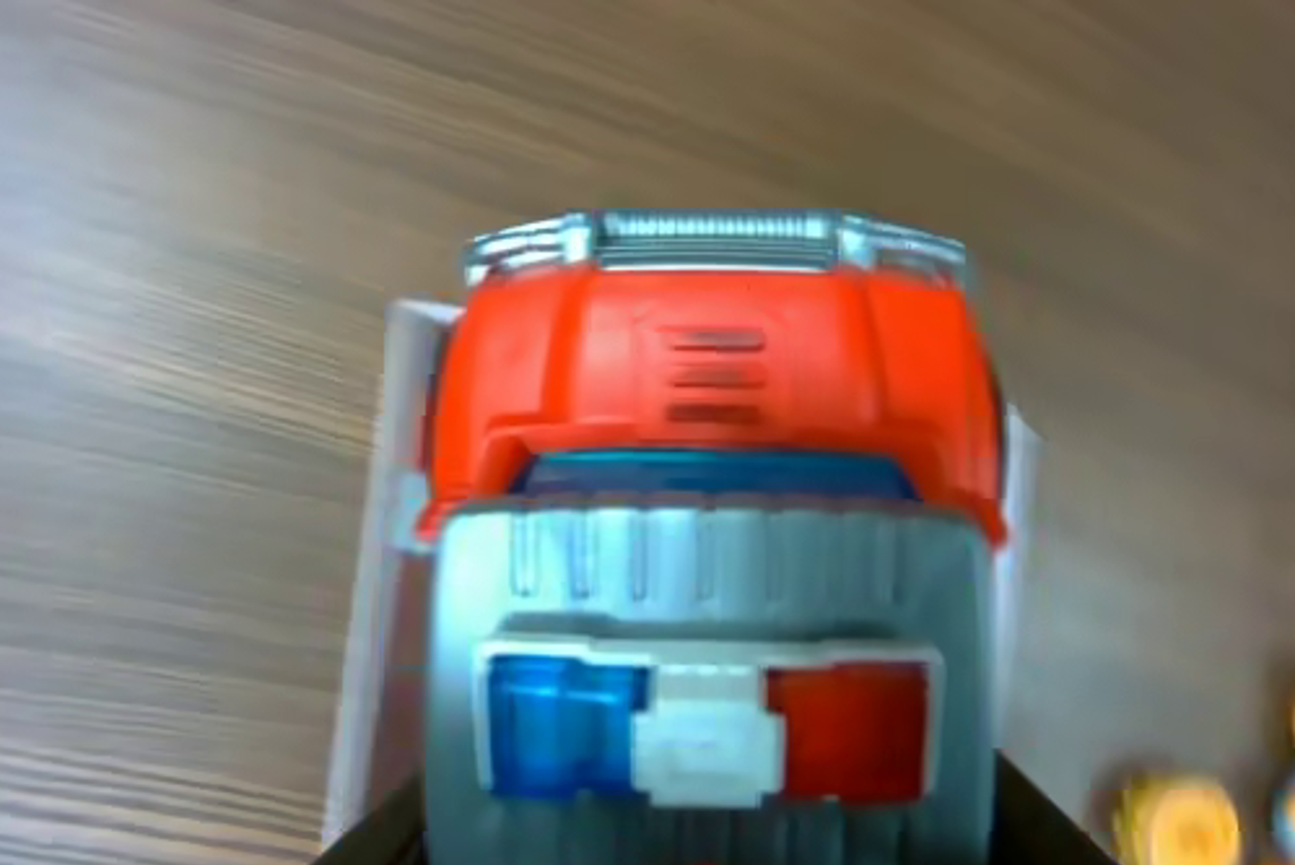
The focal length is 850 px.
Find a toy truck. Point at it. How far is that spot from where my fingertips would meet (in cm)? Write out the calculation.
Where the fingertips would meet: at (709, 767), depth ≈ 9.5 cm
Toy truck: at (712, 520), depth ≈ 6.3 cm
Forward = object depth - fingertip depth = 6.3 - 9.5 = -3.2 cm
Right of the fingertips ≈ 0.1 cm
Down from the fingertips ≈ -3.0 cm
Distance = √(forward² + right² + down²) = √((-3.2)² + 0.1² + (-3.0)²) = 4.4 cm
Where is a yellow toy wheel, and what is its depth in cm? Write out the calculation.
Location: (1174, 816)
Edges: (1117, 841), (1239, 841)
Apparent span = 1239 - 1117 = 122 px
True span ≈ 5.5 cm
Depth = focal length · true span / apparent span = 850 · 5.5 / 122 = 38.3 cm
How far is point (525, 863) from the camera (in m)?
0.064
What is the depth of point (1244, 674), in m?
0.413
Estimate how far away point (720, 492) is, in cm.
7.1
